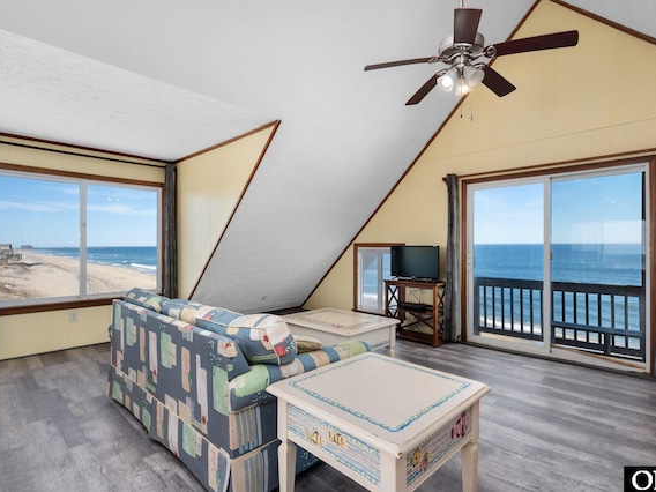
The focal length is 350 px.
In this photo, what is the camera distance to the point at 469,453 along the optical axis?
1.49m

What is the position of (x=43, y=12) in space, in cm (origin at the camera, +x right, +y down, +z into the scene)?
(-159, -131, 204)

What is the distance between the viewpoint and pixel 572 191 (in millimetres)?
3796

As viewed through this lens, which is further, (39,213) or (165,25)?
(39,213)

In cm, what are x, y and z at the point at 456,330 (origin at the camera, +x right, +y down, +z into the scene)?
(166, 109, 449)

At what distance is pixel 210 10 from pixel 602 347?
16.2 feet

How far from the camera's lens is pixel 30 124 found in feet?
12.0

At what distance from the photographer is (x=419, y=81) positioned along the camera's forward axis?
385 centimetres

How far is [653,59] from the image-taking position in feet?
10.5

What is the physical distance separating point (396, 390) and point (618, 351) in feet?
12.3

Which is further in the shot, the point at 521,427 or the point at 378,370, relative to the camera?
the point at 521,427

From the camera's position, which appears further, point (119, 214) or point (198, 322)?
point (119, 214)

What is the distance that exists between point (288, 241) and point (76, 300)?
2.71 meters

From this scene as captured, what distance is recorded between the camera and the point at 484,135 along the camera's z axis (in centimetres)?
432

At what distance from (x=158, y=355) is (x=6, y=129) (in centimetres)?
341

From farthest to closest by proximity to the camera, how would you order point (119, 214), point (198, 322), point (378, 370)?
point (119, 214) → point (198, 322) → point (378, 370)

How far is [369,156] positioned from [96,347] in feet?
13.7

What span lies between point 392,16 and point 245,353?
2871 millimetres

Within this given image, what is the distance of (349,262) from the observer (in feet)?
19.7

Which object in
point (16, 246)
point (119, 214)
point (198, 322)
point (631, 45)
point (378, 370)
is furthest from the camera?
point (119, 214)

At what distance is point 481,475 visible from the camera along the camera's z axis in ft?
6.33

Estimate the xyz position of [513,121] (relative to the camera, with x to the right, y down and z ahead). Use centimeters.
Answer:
(218, -146, 408)

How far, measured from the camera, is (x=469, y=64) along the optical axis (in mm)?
2170
